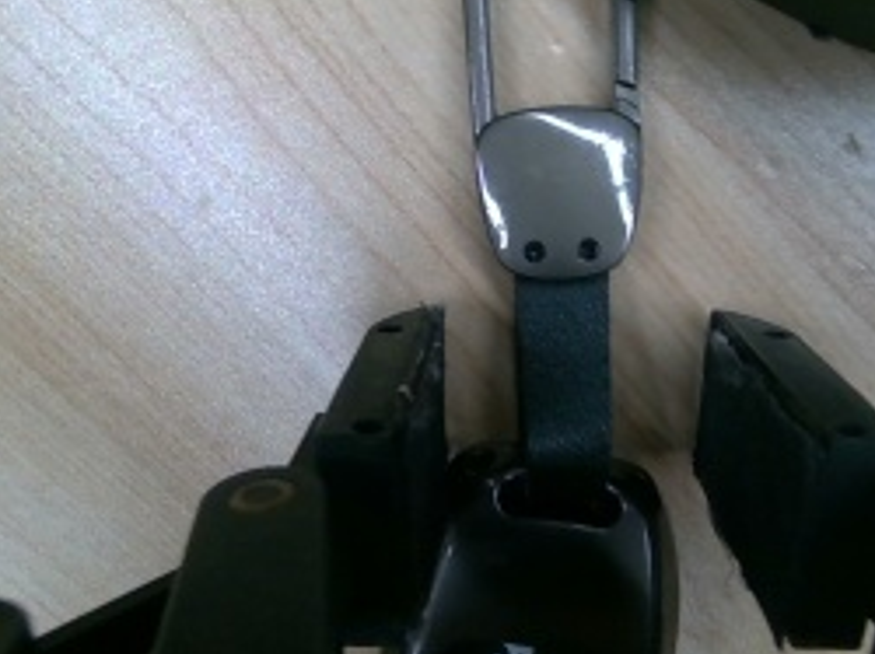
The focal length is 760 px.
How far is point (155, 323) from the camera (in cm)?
10.8
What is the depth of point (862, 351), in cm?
10.8
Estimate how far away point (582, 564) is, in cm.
9.8
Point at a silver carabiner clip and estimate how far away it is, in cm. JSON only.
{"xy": [558, 152], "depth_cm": 9.1}
